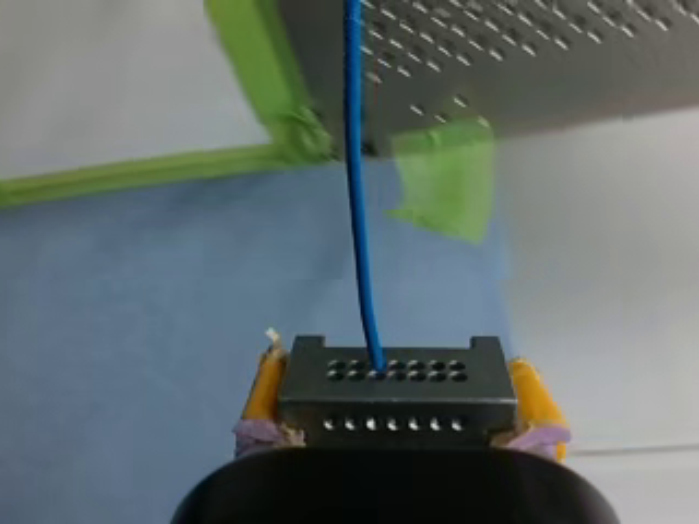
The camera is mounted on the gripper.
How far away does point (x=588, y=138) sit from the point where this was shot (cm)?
57.9 cm
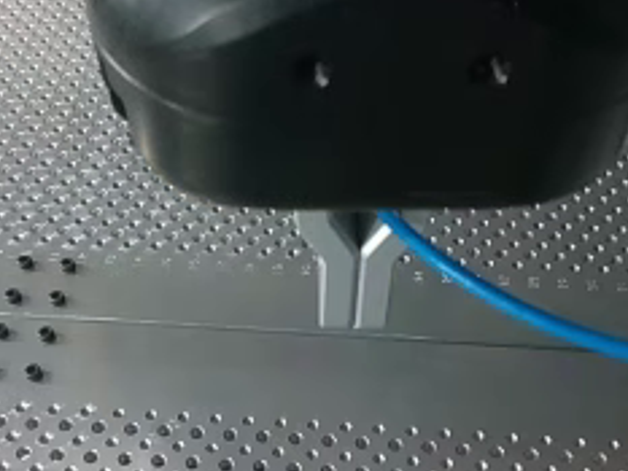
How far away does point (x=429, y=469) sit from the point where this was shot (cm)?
47.6 cm
